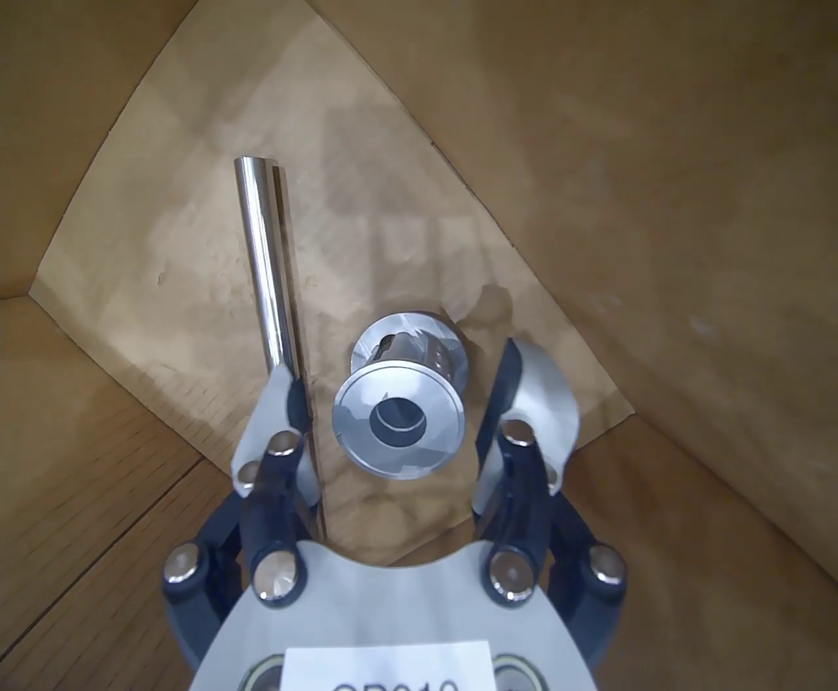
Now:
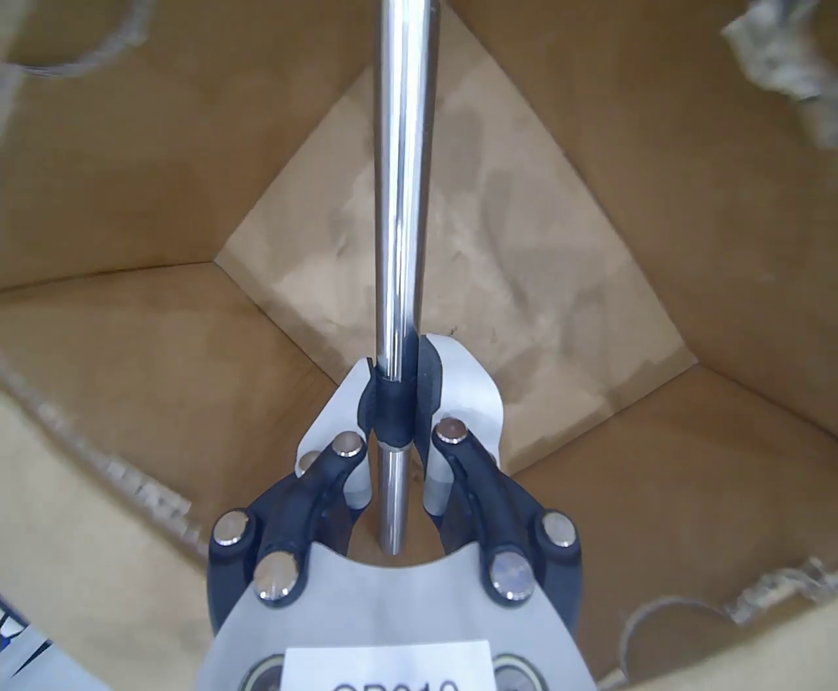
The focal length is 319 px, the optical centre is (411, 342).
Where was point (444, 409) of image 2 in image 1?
moved
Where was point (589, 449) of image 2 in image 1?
hidden
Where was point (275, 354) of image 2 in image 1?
[80, 413]
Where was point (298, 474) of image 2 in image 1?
on the gripper
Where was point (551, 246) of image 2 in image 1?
[431, 271]
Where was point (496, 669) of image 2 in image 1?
on the gripper
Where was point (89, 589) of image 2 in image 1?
out of view
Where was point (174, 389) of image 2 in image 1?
out of view
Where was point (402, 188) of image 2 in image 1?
moved
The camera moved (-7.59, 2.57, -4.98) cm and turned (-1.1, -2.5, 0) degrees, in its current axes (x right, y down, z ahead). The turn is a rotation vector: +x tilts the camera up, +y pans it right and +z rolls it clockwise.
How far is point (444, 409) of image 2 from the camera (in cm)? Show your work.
Same point in image 1: it moved, so can't triangulate
Estimated depth: about 9.5 cm
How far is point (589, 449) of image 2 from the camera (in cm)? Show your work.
Same point in image 1: hidden, so can't triangulate
Estimated depth: about 23.5 cm
